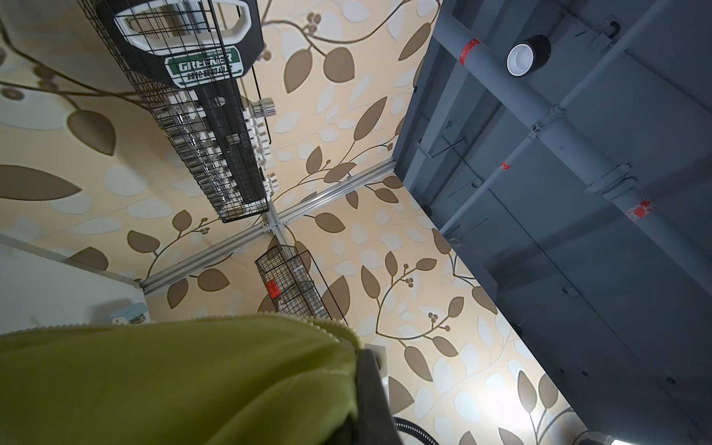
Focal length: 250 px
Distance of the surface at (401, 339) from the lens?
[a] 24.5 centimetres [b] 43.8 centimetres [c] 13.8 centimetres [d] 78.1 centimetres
[d]
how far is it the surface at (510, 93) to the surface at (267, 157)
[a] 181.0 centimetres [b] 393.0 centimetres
[a]
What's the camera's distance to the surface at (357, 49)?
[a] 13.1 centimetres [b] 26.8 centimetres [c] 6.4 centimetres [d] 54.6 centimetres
[d]
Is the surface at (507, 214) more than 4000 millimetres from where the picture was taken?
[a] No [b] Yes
[a]
